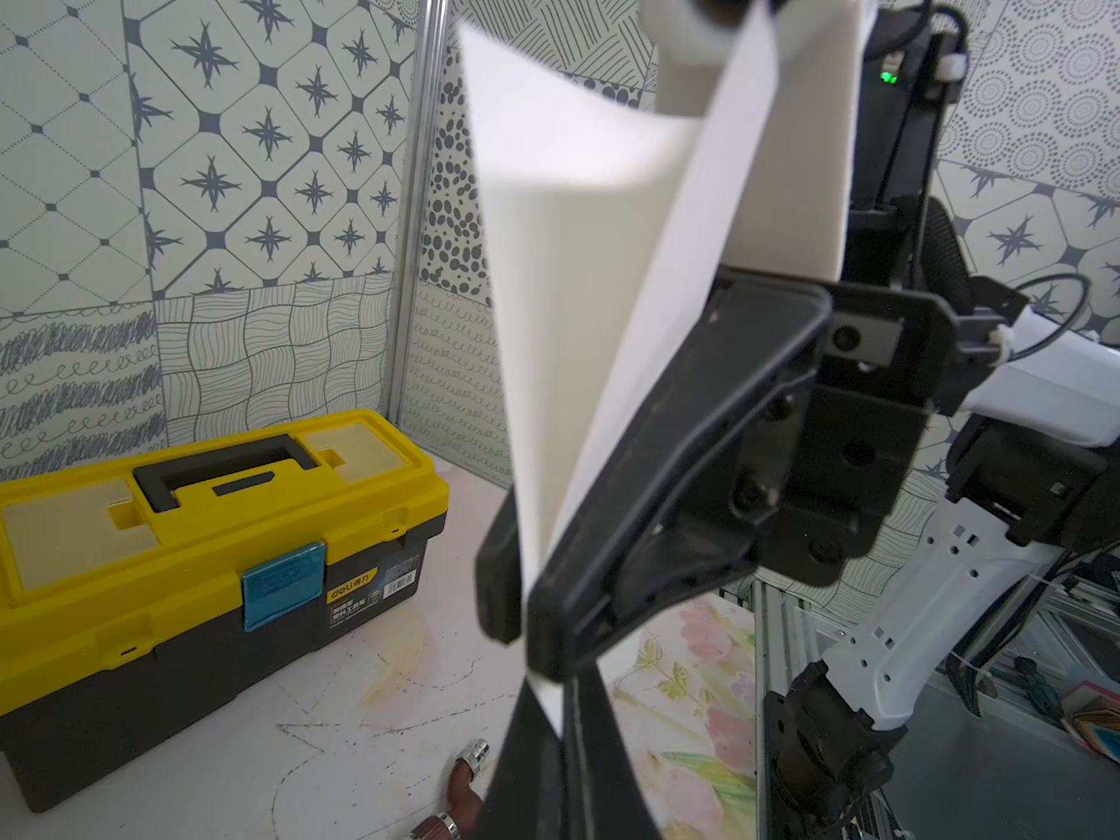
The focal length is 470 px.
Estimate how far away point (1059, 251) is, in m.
0.54
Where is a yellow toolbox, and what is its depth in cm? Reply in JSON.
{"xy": [132, 584], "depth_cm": 31.7}
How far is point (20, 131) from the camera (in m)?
0.37
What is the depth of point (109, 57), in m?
0.40
